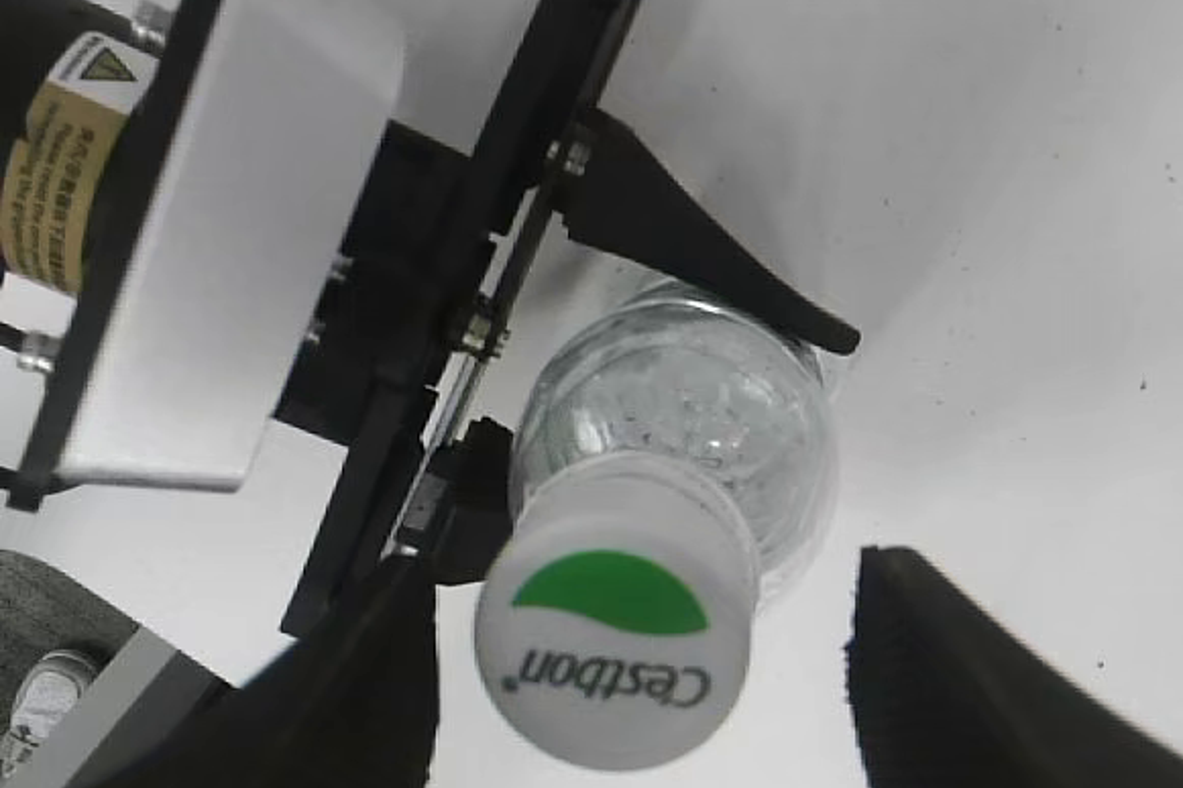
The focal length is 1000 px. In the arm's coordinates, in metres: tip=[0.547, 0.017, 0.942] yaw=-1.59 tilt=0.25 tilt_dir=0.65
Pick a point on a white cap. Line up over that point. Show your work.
White cap: pixel (613, 638)
Going straight down, the gripper lands at: (647, 625)
Offset right in the image ≈ -0.001 m
Offset up in the image ≈ 0.004 m
Image right, in the arm's axes = (cos(yaw), sin(yaw)) = (cos(-1.59), sin(-1.59)) = (-0.019, -1.000)
Image up, in the arm's axes = (-sin(yaw), cos(yaw)) = (1.000, -0.019)
Move = offset right × image right + offset up × image up = -0.001 × (-0.019, -1.000) + 0.004 × (1.000, -0.019) = (0.004, 0.001) m
New position = tip + move = (0.547, 0.017) + (0.004, 0.001) = (0.551, 0.018) m
Distance to move = √(0.004² + 0.001²) = 0.004 m
Lined up before the move (within 0.02 m)? 0.004 < 0.02, so yes
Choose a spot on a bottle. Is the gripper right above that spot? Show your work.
Bottle: pixel (705, 402)
Going straight down, the gripper lands at: (647, 625)
Offset right in the image ≈ 0.003 m
Offset up in the image ≈ 0.016 m
Image right, in the arm's axes = (cos(yaw), sin(yaw)) = (cos(-1.59), sin(-1.59)) = (-0.019, -1.000)
Image up, in the arm's axes = (-sin(yaw), cos(yaw)) = (1.000, -0.019)
Move = offset right × image right + offset up × image up = 0.003 × (-0.019, -1.000) + 0.016 × (1.000, -0.019) = (0.016, -0.003) m
New position = tip + move = (0.547, 0.017) + (0.016, -0.003) = (0.563, 0.014) m
Distance to move = √(0.016² + (-0.003)²) = 0.016 m
Lined up (within 0.02 m)? 0.016 < 0.02, so yes
